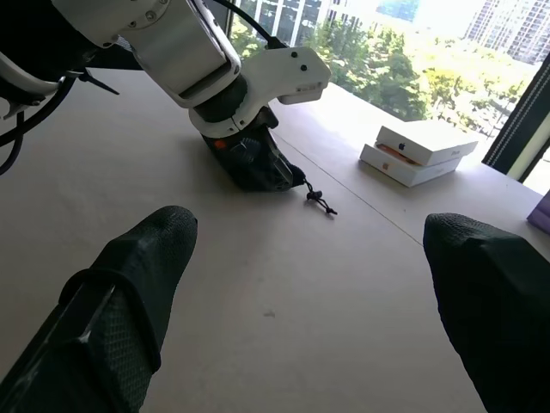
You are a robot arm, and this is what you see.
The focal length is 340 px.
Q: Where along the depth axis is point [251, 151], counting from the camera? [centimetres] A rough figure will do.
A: 33 cm
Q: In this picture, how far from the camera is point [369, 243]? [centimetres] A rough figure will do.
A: 32 cm
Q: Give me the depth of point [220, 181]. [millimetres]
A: 356 mm
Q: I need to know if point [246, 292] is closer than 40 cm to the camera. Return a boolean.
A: true
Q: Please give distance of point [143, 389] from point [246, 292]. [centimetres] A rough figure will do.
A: 17 cm
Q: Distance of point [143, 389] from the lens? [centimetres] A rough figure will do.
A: 7 cm
